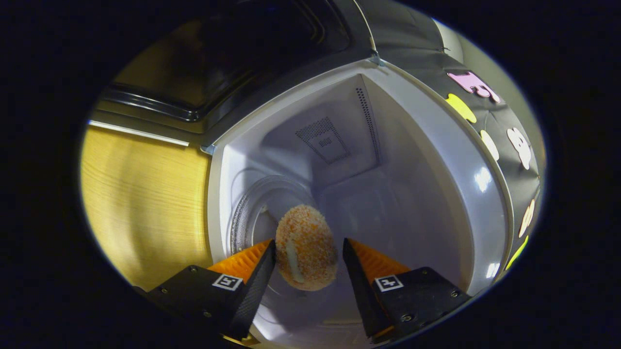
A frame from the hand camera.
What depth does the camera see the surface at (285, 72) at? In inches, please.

4.4

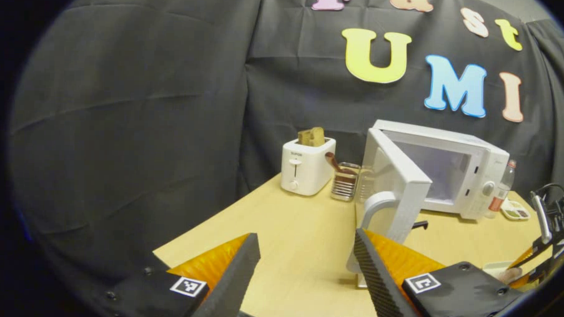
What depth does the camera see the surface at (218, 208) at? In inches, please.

38.7

